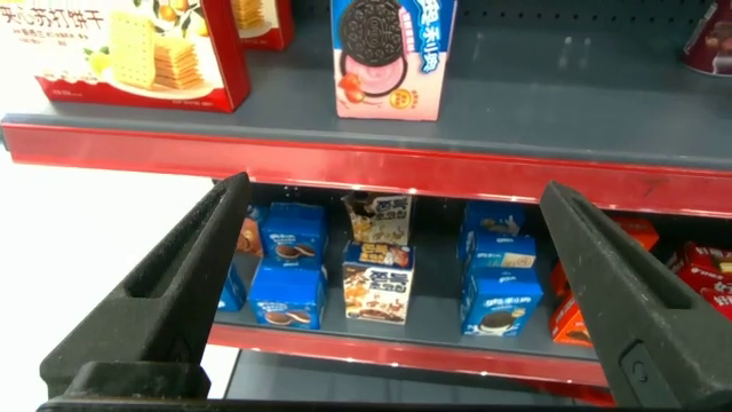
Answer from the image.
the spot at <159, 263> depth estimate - 87 millimetres.
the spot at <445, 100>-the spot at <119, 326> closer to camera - The spot at <119, 326>.
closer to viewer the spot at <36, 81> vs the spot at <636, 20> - The spot at <36, 81>.
